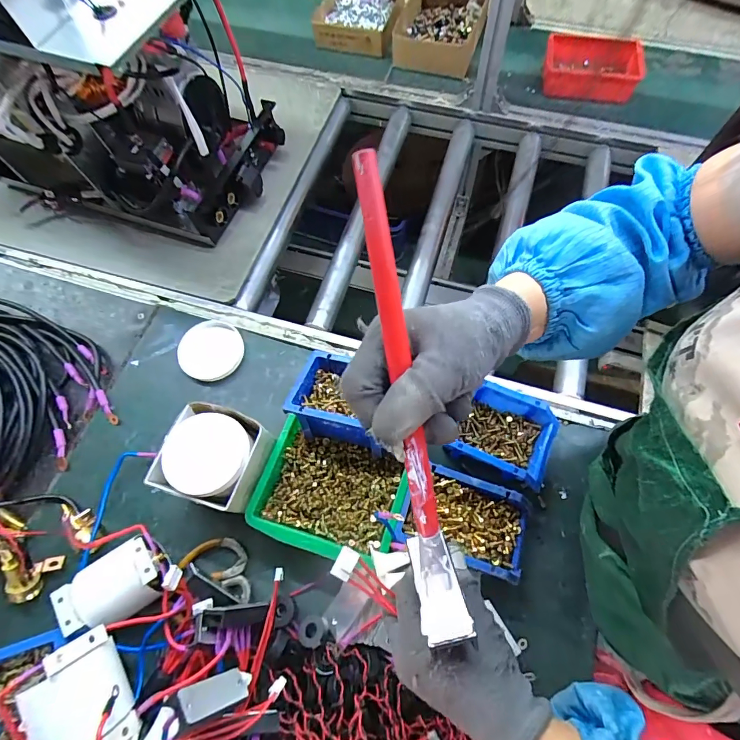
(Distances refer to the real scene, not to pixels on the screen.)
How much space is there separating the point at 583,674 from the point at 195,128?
943mm

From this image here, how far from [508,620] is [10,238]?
1.052m

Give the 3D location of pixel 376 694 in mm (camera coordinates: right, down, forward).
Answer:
(9, 365, 449)

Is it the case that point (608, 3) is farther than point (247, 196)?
Yes

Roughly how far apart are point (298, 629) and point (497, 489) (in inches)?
11.91

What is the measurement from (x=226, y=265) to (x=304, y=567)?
0.524 meters

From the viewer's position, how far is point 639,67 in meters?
0.794

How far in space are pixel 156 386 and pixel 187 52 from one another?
479 mm

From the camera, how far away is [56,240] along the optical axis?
0.773 m

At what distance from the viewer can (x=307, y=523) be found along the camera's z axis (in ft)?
1.683

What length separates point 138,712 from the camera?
16.30 inches

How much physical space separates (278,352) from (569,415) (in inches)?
18.57

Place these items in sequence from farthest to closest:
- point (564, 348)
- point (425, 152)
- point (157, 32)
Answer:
point (425, 152)
point (157, 32)
point (564, 348)

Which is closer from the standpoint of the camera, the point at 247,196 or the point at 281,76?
the point at 247,196

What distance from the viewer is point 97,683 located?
411 mm

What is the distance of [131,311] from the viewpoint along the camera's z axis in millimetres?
707

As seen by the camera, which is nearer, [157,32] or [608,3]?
[157,32]

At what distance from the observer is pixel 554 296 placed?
268 millimetres

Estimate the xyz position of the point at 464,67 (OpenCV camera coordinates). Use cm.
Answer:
(21.7, -68.6, 88.6)

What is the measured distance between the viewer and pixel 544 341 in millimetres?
299

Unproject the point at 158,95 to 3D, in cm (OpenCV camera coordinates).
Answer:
(-34.6, -45.2, 67.0)

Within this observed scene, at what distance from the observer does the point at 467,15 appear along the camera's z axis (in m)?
0.911

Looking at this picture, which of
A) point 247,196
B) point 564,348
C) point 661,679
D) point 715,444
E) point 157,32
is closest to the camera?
point 715,444
